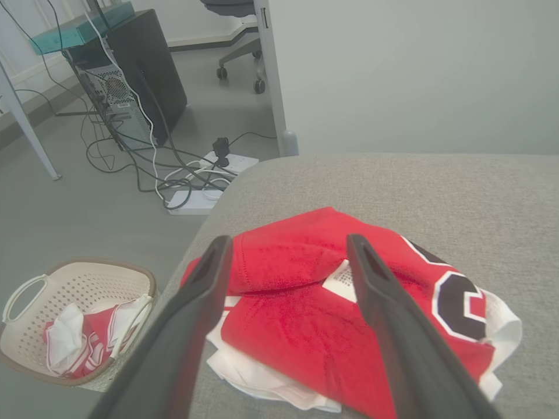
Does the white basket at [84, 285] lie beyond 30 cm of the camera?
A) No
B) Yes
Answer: B
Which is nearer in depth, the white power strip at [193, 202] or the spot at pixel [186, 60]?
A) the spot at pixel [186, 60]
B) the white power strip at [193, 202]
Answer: B
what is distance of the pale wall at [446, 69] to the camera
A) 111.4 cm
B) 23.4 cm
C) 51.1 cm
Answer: C
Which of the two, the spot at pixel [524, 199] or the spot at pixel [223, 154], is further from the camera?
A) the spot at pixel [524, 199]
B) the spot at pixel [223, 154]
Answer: B
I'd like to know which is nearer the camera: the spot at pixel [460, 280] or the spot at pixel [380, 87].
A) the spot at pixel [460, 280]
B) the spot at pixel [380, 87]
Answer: A
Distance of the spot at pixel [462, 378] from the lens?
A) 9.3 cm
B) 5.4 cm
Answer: B
